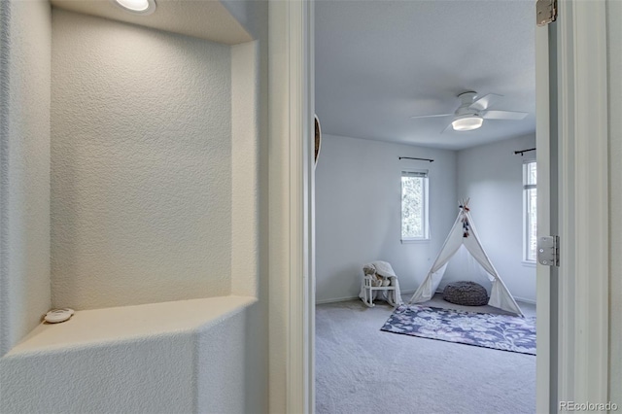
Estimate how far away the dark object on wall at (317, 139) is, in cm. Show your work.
Endpoints: (316, 115), (316, 164)
Physical size ≈ 26.5 cm
Apparent size = 164 − 115 = 49 px
Focal length ≈ 300 px
Distance from the camera = focal length × physical size / apparent size = 300 × 26.5 / 49 = 162.2 cm
